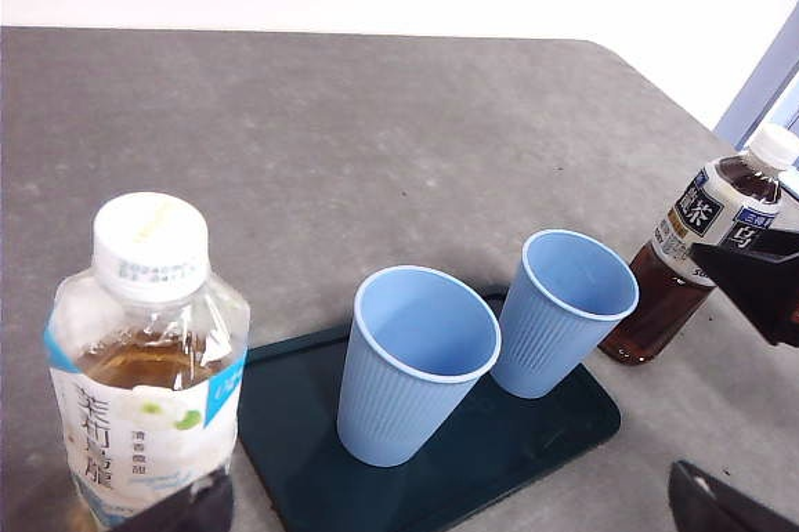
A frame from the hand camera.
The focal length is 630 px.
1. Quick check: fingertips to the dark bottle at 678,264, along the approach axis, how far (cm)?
about 35.4 cm
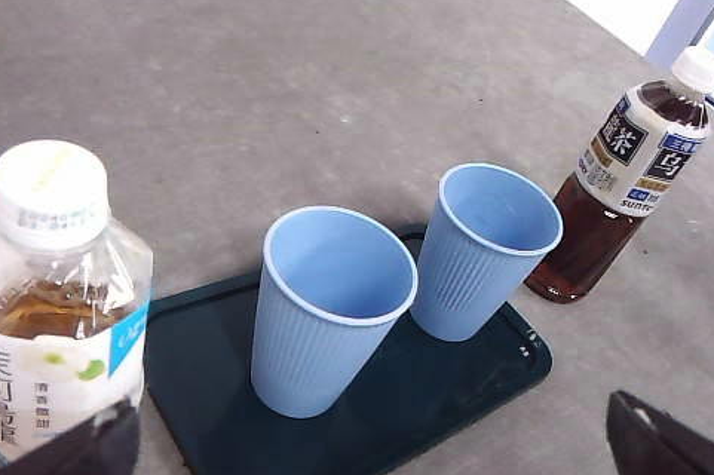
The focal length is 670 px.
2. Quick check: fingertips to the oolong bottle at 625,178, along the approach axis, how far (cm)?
about 35.2 cm
